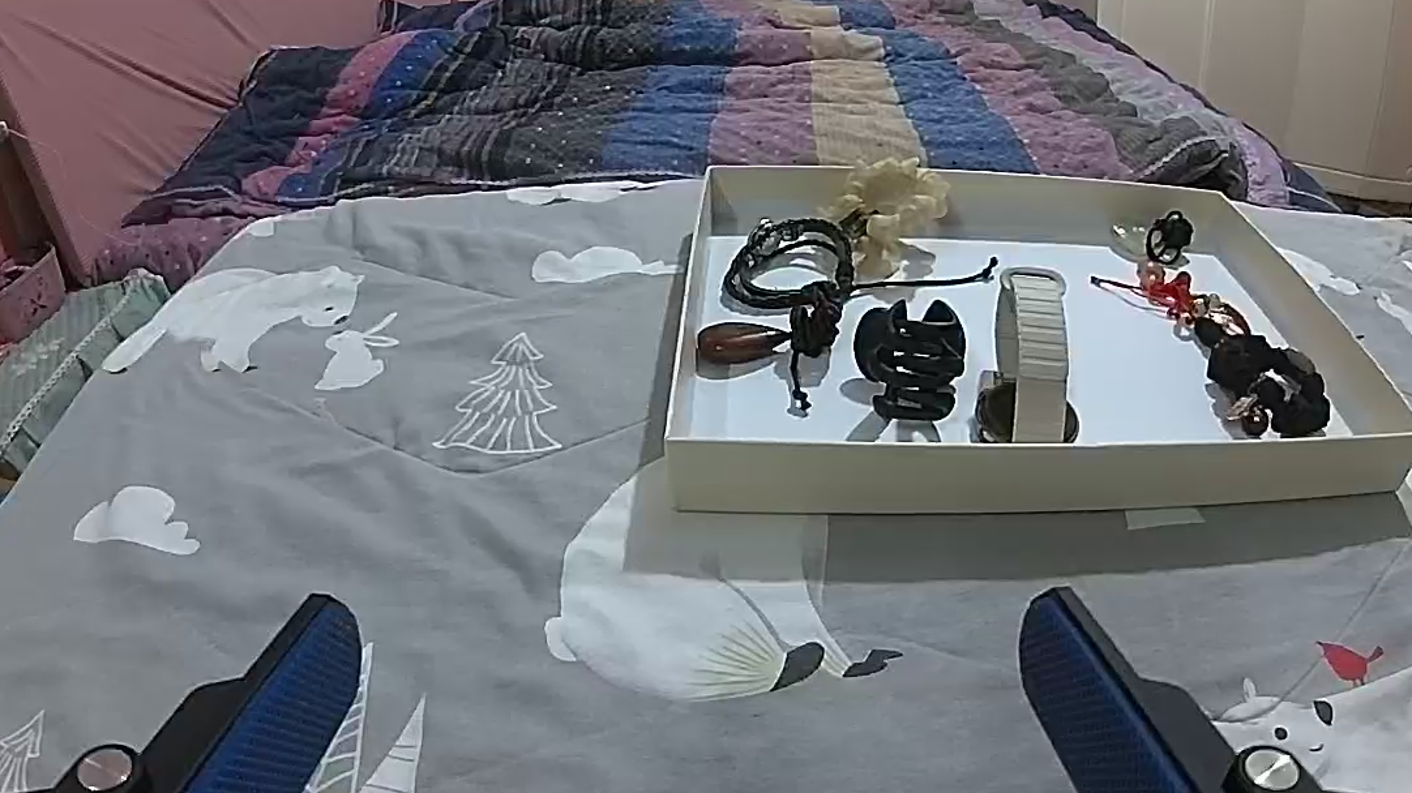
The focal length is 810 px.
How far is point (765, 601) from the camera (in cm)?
24.8
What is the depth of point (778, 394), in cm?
33.3
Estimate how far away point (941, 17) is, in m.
1.937
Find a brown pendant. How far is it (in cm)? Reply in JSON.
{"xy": [724, 342], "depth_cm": 34.9}
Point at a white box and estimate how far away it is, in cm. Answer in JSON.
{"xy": [1124, 407], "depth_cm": 31.2}
